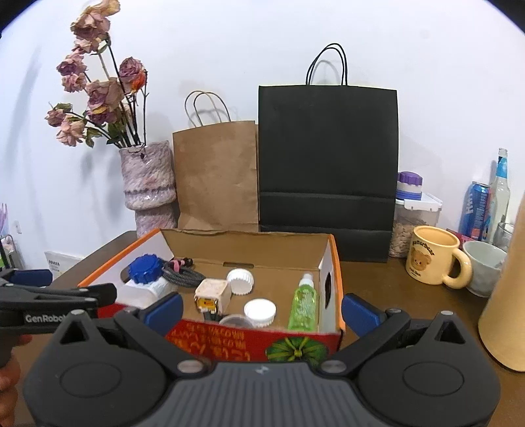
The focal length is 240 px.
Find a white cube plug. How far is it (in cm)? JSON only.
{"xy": [212, 294], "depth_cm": 31.4}
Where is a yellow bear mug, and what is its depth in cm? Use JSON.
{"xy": [433, 259], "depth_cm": 33.8}
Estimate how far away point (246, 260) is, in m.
0.447
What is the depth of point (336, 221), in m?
0.437
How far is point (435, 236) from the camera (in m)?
0.389
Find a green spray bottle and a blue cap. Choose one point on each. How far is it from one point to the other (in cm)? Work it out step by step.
Green spray bottle: at (304, 304), depth: about 29.3 cm
Blue cap: at (144, 263), depth: about 32.6 cm
Gap in the image plane: about 22.9 cm
Depth gap = 32.6 - 29.3 = 3.3 cm
Distance = sqrt(gap in the image plane^2 + depth gap^2) = sqrt(22.9^2 + 3.3^2) = 23.1 cm
